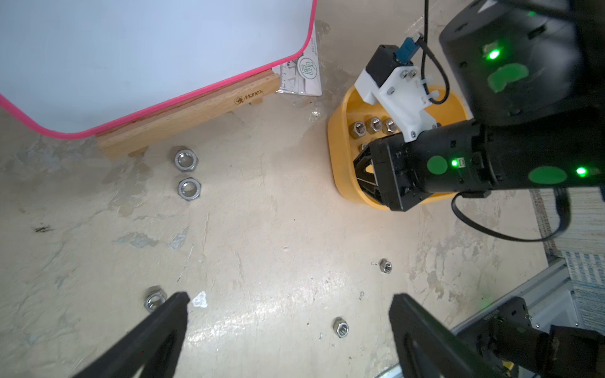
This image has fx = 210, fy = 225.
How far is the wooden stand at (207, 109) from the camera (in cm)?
20.1
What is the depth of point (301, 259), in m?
0.289
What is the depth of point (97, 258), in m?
0.218
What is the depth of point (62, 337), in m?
0.203
